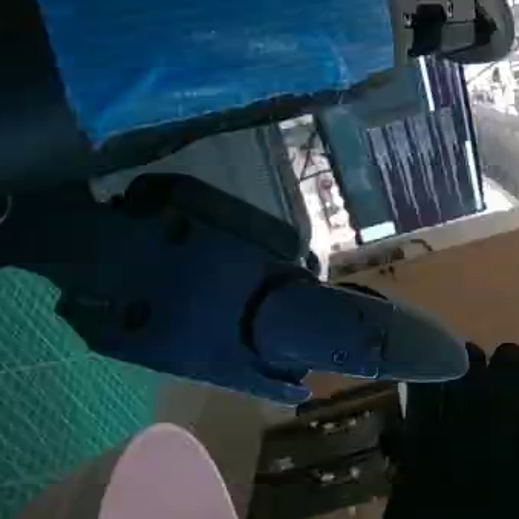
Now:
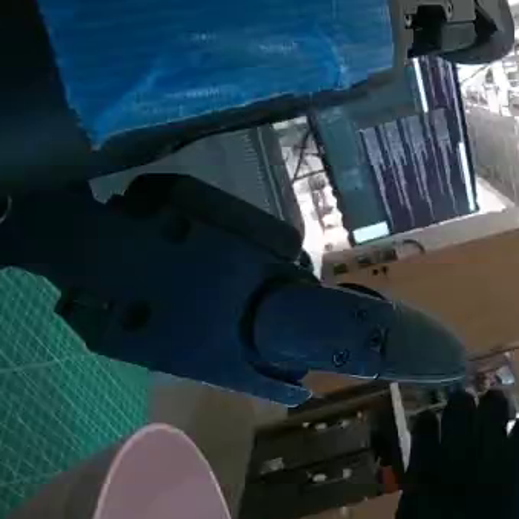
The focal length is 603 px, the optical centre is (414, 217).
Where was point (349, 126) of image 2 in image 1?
[355, 126]
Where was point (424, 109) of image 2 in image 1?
[431, 108]
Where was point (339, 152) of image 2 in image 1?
[345, 152]
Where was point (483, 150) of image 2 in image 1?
[489, 150]
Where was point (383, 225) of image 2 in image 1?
[390, 225]
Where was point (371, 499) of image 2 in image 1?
[379, 499]
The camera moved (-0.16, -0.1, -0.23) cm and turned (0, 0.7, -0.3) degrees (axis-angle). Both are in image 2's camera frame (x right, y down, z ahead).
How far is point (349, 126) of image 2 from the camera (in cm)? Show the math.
Match in image 1: (355, 126)
Lens distortion: small
With the camera's turn undone = (355, 126) rotated by (0, -0.7, 0.3) degrees = (348, 126)
Shift in x = 348 - 349 = -1 px, too small to triangulate
Depth ≈ 123.1 cm
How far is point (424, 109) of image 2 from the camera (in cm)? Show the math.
Match in image 1: (431, 108)
Lens distortion: small
With the camera's turn undone = (431, 108) rotated by (0, -0.7, 0.3) degrees = (424, 108)
Shift in y = 108 - 109 = -1 px, too small to triangulate
Depth ≈ 122.4 cm
